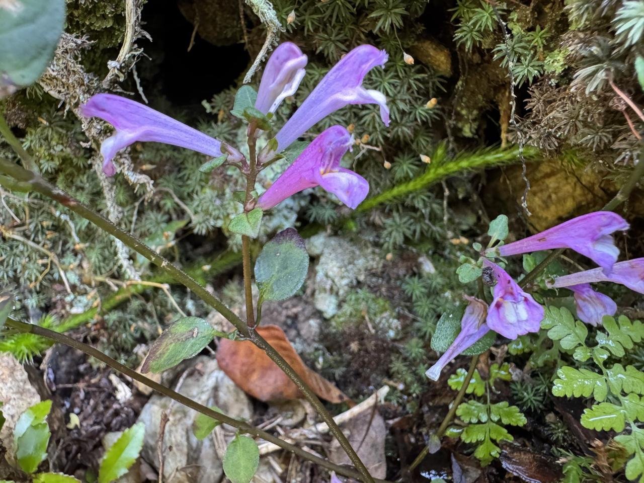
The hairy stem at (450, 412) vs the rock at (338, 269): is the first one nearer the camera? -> Yes
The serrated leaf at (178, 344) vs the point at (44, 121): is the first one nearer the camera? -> Yes
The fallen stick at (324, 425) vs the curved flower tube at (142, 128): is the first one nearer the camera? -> No
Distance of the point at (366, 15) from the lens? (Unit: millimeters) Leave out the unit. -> 121
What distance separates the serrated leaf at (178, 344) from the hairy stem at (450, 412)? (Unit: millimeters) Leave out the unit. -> 48
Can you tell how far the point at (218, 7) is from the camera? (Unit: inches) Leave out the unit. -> 5.2
